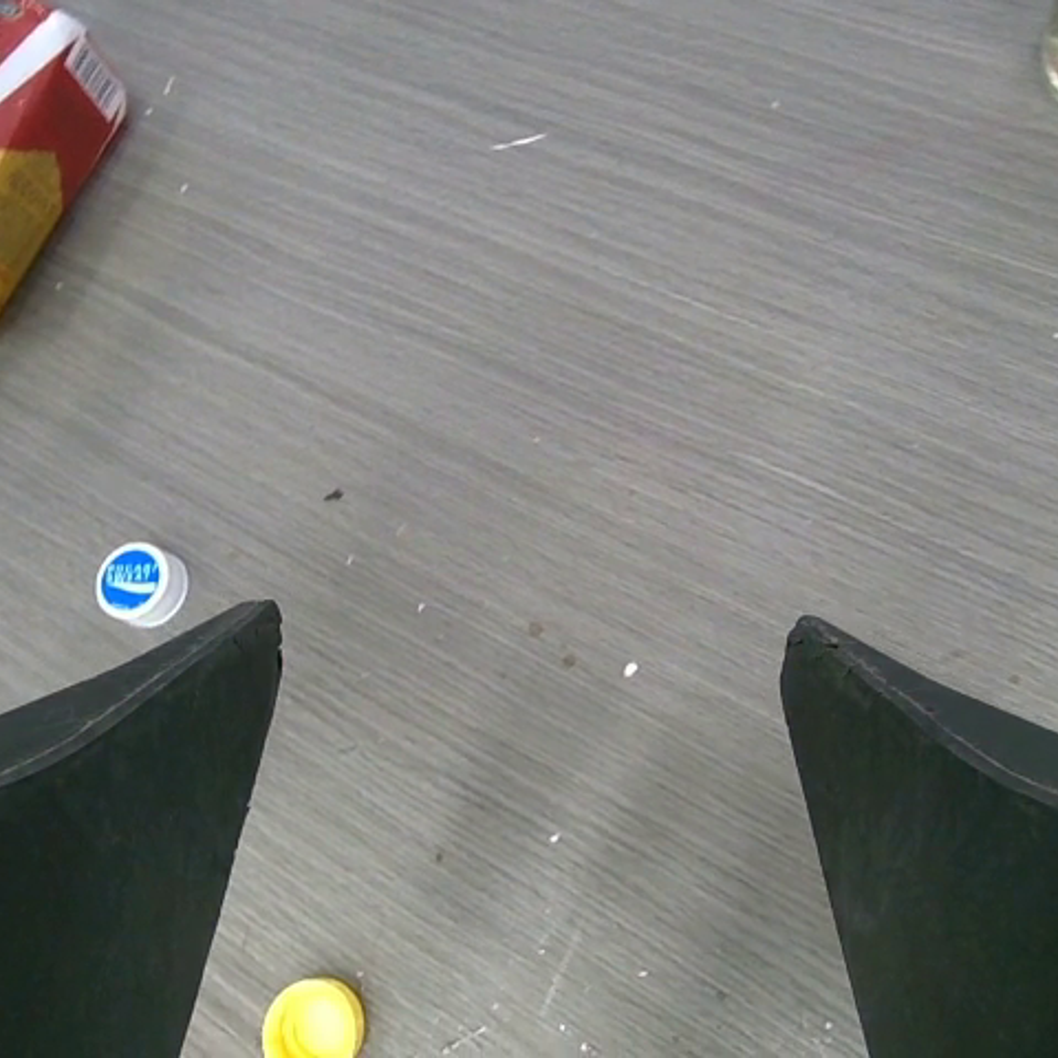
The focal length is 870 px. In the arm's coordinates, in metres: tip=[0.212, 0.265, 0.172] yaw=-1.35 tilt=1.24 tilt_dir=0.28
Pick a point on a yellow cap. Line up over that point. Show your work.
Yellow cap: pixel (314, 1019)
Where the gripper would land: (605, 742)
Error right in the picture: about -0.093 m
Error up in the picture: about -0.088 m
Picture right, in the arm's axes = (cos(yaw), sin(yaw)) = (cos(-1.35), sin(-1.35)) = (0.219, -0.976)
Picture up, in the arm's axes = (-sin(yaw), cos(yaw)) = (0.976, 0.219)
Move = error right * picture right + error up * picture up = -0.093 * (0.219, -0.976) + (-0.088) * (0.976, 0.219) = (-0.106, 0.071) m
Goal = tip + move = (0.212, 0.265) + (-0.106, 0.071) = (0.106, 0.336) m
Length of the move = sqrt((-0.106)^2 + 0.071^2) = 0.128 m
Already lined up (within 0.02 m)? 0.128 >= 0.02, so no
